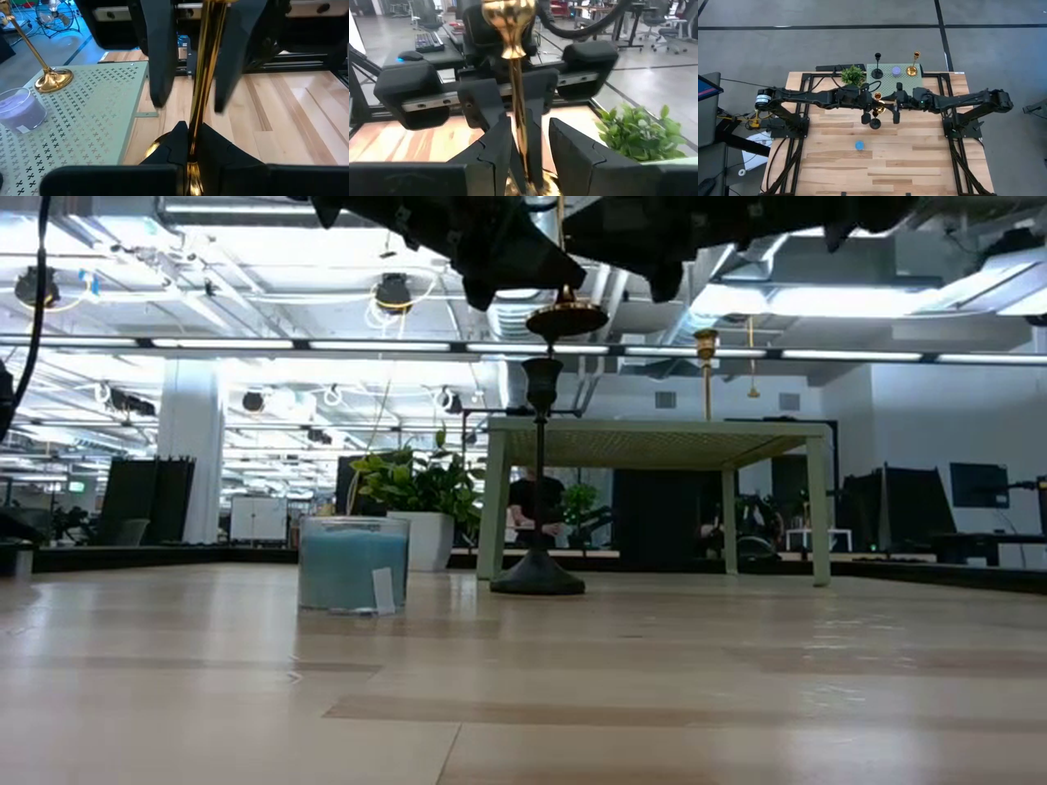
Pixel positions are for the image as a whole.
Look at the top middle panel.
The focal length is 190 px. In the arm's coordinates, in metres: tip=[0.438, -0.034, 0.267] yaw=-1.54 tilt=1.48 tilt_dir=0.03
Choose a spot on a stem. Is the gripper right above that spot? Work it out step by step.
Stem: at (517, 120)
Spot straight below the gripper: (531, 124)
Error right in the image ≈ -0.007 m
Error up in the image ≈ 0.010 m
Image right, in the arm's axes = (cos(yaw), sin(yaw)) = (cos(-1.54), sin(-1.54)) = (0.031, -1.000)
Image up, in the arm's axes = (-sin(yaw), cos(yaw)) = (1.000, 0.031)
Move = error right * image right + error up * image up = -0.007 * (0.031, -1.000) + 0.010 * (1.000, 0.031) = (0.010, 0.007) m
Target = tip + move = (0.438, -0.034) + (0.010, 0.007) = (0.448, -0.027) m
Length of the move = sqrt(0.010^2 + 0.007^2) = 0.012 m
Lined up (within 0.02 m)? 0.012 < 0.02, so yes
